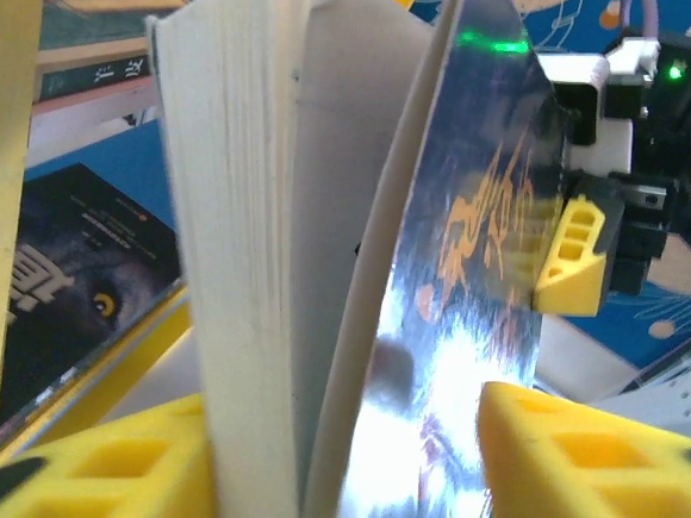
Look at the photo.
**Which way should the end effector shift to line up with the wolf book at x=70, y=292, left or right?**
left

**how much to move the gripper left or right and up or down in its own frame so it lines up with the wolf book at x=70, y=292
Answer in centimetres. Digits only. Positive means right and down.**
[-21, 12]

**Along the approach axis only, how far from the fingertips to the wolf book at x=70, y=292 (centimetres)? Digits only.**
22

